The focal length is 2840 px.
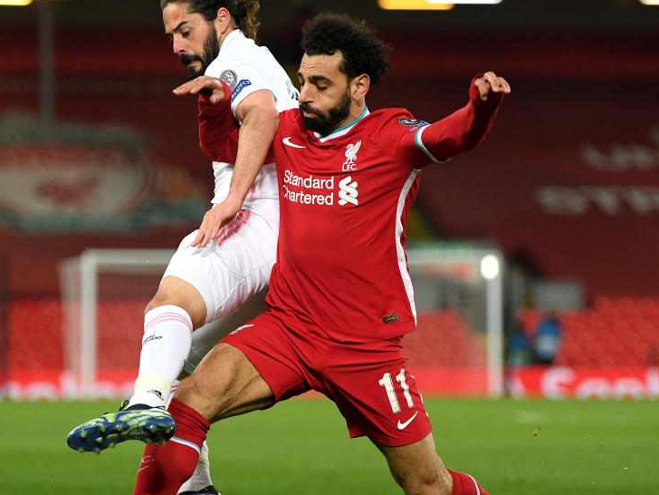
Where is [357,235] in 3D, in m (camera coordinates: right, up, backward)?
(0.09, 0.04, -9.49)

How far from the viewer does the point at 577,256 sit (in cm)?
5010

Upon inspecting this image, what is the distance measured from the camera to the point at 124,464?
18.9m

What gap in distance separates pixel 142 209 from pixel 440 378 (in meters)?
12.0

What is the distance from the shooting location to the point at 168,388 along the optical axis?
8887 mm

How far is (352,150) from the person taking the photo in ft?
31.2

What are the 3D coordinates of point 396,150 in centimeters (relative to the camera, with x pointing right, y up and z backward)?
(22, 32, -940)

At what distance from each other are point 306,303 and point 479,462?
9988mm

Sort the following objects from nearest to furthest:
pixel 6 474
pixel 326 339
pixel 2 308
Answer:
pixel 326 339 → pixel 6 474 → pixel 2 308

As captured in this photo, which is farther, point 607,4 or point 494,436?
point 607,4

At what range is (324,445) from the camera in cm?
2252

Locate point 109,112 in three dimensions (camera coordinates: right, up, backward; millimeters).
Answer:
(-3901, 2389, -50479)

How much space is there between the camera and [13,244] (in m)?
48.2

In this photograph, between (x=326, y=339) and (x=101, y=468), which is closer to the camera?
(x=326, y=339)

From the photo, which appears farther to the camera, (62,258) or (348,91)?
(62,258)

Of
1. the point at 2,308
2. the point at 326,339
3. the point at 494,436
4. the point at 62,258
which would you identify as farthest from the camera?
the point at 62,258

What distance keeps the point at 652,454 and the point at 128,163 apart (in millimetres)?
29989

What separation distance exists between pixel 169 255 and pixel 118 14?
35.4 ft

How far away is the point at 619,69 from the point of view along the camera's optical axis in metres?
53.8

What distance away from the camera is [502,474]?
58.3ft

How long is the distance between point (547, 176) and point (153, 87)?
7332 mm

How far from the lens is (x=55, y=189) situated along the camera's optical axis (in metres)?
49.8

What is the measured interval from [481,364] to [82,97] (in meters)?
14.2
